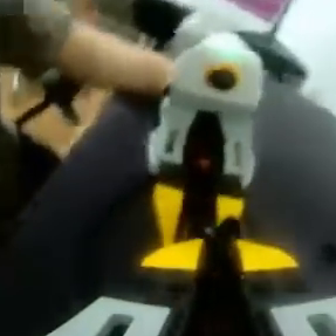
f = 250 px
1. how far away is the spot at pixel x=123, y=84 from the camera in this shot
I need it in cm.
about 31.1 centimeters
2. Camera distance of the spot at pixel x=184, y=68? I need it in cm.
about 19.0 centimeters
3. Along the optical axis, what's the offset from the spot at pixel x=192, y=248 to the spot at pixel x=146, y=237? I need it in cm.
about 7.5 centimeters
4. Along the viewing direction, how far away is the spot at pixel x=31, y=143? I need it in cm.
about 42.0 centimeters
5. Distance, the spot at pixel x=192, y=248 to the spot at pixel x=184, y=68? I need it in cm.
about 14.3 centimeters
6. What depth would a depth sensor at the camera report for the spot at pixel x=280, y=292? I need it in cm.
about 6.7 centimeters
7. How far is the spot at pixel x=31, y=143 to the spot at pixel x=95, y=175? I need it in cm.
about 29.5 centimeters
8. From where this photo was taken, how far away is the spot at pixel x=95, y=175? I need it in cm.
about 20.8 centimeters
